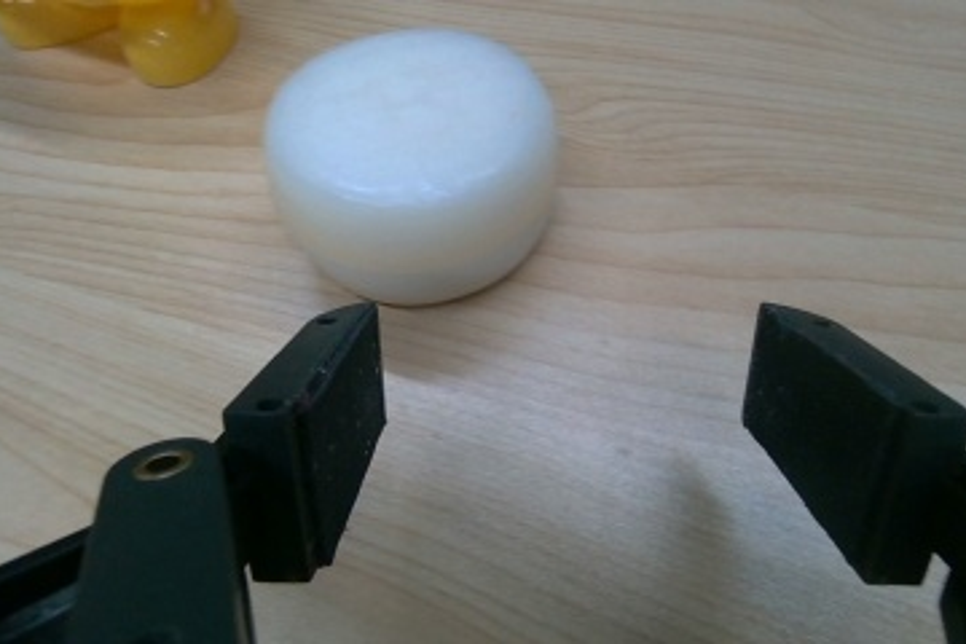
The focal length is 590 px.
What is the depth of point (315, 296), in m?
0.143
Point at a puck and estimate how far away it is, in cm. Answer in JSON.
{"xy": [411, 162], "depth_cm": 11.7}
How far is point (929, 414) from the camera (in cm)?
6.2
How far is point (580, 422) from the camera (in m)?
0.124
